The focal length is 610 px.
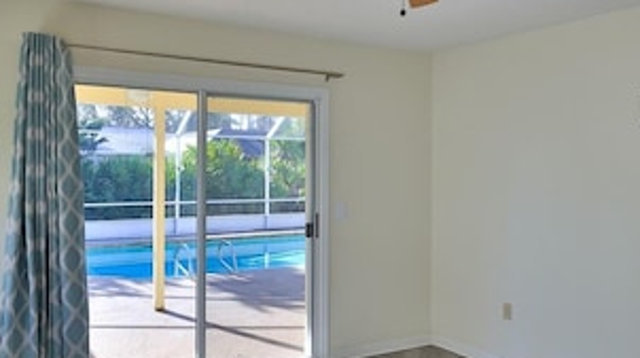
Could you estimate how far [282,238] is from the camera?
14.5 ft

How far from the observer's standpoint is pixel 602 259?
369cm

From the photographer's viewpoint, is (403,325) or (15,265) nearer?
(15,265)

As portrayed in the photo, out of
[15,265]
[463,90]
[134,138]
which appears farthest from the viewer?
[463,90]

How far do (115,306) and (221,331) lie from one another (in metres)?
0.85

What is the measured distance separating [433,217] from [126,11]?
277cm

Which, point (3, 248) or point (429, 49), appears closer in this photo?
point (3, 248)

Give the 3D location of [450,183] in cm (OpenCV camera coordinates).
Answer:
(104, 3, 478)

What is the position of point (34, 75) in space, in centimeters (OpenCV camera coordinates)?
(-152, -56, 329)

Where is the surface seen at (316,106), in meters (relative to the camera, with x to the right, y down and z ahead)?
(-0.02, -0.52, 4.41)

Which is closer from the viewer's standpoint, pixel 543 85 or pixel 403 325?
pixel 543 85

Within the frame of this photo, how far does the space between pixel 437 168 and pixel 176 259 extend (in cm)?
217

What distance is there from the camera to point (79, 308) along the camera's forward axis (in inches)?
134

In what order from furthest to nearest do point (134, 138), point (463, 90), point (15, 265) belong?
point (463, 90), point (134, 138), point (15, 265)

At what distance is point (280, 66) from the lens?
13.8ft

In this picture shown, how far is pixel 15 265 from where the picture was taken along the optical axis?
323cm

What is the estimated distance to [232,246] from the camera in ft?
13.6

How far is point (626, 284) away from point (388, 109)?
2.10m

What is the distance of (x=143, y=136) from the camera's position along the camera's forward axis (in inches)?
151

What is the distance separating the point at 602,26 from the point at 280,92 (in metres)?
2.11

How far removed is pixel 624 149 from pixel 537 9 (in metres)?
0.98

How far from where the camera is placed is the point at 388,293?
4.75 metres

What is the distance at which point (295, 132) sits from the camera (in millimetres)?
4396
